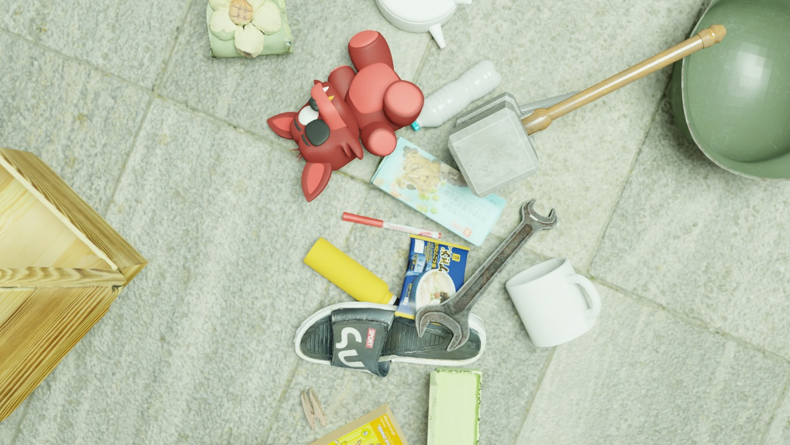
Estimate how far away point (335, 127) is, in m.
0.685
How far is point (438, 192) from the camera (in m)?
0.754
